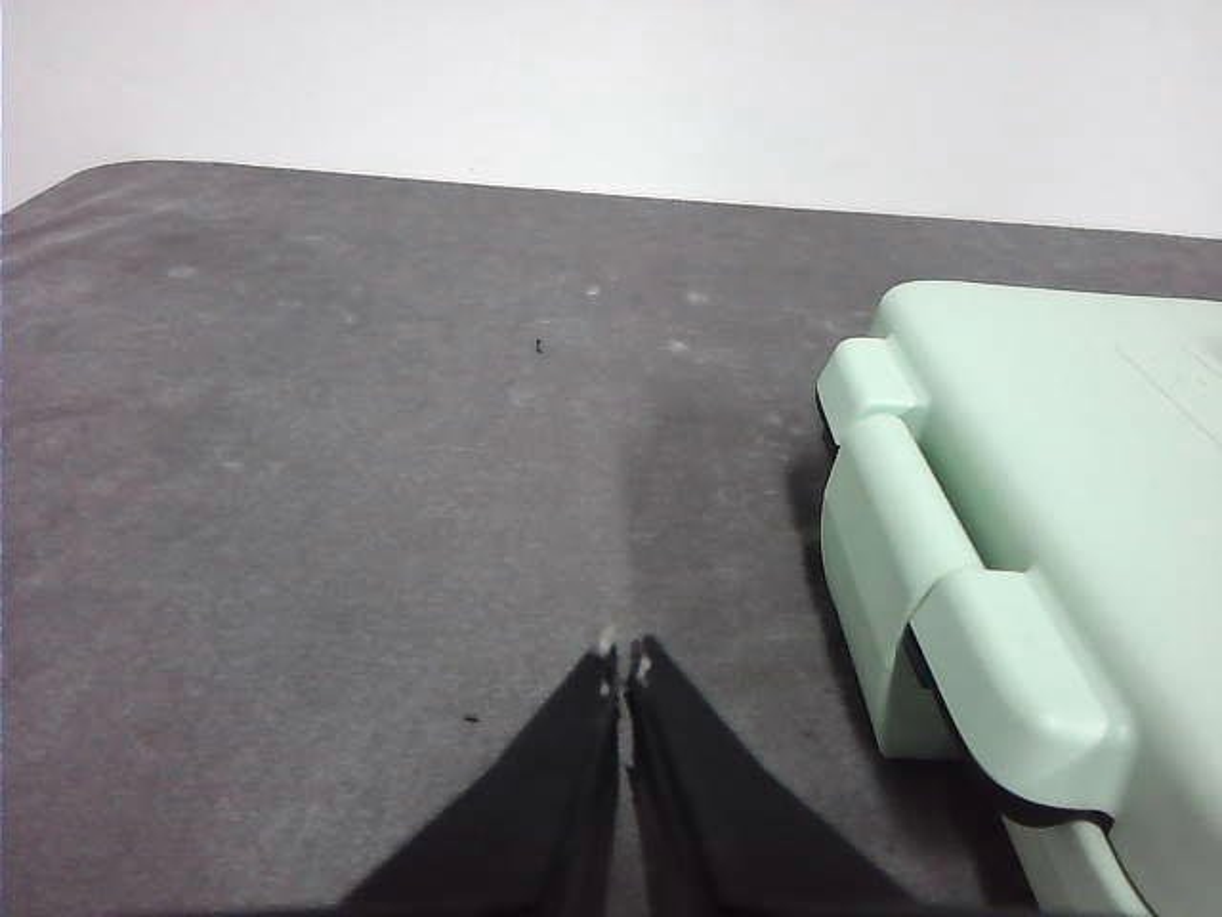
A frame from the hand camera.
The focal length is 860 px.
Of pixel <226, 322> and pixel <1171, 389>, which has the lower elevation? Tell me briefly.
Of pixel <226, 322> and pixel <1171, 389>, pixel <226, 322> is lower.

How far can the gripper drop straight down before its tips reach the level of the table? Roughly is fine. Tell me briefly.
The tool tip's height over the table is 11 cm.

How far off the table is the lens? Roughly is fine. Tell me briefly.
The camera is 21 cm above the table.

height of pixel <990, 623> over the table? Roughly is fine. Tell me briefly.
Measured up from the table, pixel <990, 623> is at 8 cm.

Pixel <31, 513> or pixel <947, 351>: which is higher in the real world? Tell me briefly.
The one that's higher is pixel <947, 351>.

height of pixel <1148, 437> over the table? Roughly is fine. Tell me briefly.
Pixel <1148, 437> is 9 cm above the table.

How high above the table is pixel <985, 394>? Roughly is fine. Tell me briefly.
Relative to the table, the height of pixel <985, 394> is 9 cm.

